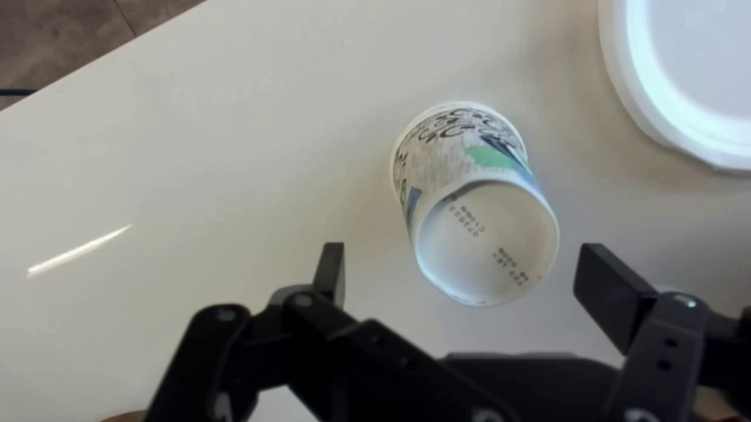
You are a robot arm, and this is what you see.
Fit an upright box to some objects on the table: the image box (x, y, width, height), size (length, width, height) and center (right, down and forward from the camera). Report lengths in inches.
1. paper cup: [390, 101, 169, 206]; [2.7, 2.6, 5.2]; [1.7, -0.7, 9.1] in

